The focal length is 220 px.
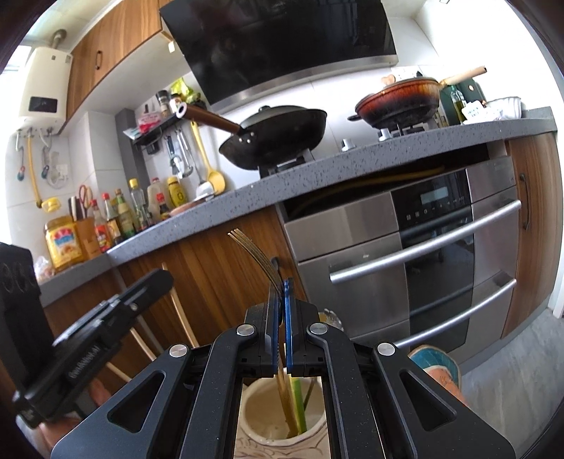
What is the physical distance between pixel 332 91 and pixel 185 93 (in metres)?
0.66

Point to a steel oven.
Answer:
(423, 254)

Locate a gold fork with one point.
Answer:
[261, 257]

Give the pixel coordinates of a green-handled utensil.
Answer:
(298, 403)

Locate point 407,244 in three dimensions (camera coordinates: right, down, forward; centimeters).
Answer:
(23.6, 2.2, 36.2)

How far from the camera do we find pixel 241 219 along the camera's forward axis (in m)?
0.39

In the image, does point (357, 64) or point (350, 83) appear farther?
point (350, 83)

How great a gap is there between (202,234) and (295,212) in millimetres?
185

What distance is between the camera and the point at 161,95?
2.493ft

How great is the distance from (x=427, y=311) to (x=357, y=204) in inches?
12.39

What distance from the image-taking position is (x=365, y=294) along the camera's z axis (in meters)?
0.40

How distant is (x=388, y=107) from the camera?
495mm

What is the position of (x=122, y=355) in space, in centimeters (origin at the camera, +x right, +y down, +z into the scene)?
(-41.0, 31.3, 37.5)

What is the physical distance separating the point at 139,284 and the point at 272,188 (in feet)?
0.83

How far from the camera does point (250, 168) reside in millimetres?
636

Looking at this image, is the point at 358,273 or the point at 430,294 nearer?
the point at 358,273

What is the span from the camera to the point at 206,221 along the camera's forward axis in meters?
0.37

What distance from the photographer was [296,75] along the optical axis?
2.438ft

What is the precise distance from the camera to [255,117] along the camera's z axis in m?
0.52
